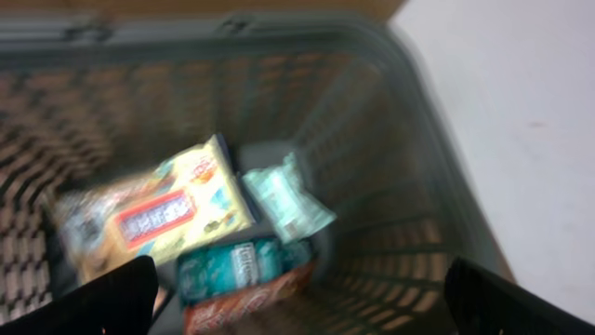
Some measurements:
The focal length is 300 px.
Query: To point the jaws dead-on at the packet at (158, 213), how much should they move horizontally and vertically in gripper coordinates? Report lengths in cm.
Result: left: 17.4 / down: 14.2
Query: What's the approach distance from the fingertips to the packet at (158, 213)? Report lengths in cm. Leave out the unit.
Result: 23.8
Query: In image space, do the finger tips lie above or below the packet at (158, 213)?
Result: below
